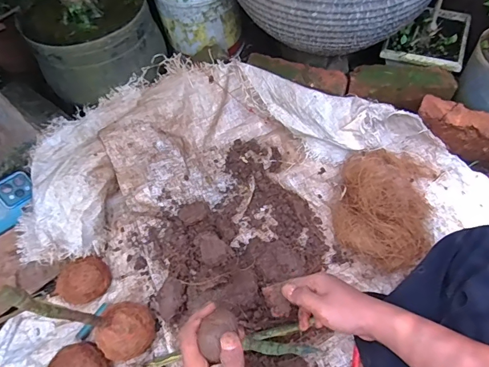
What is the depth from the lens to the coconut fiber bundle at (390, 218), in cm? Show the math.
Edge pixels: (383, 149), (383, 272)
Actual span across the view ≈ 21.1 cm
Span in pixels = 272 − 149 = 123 px
Focal length ≈ 400 px
Distance = focal length × actual span / span in pixels = 400 × 21.1 / 123 = 68.6 cm
